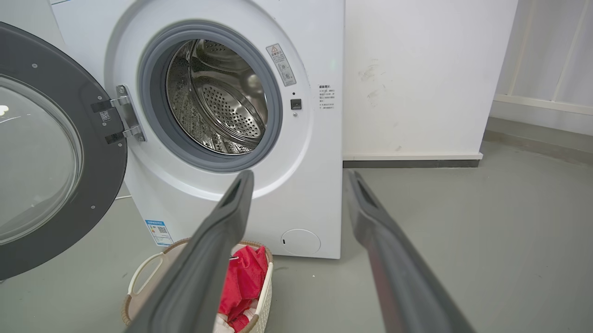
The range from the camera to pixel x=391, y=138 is 108 centimetres.
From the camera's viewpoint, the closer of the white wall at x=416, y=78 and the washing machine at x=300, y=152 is the washing machine.
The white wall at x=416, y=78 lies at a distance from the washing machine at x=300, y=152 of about 71 centimetres.
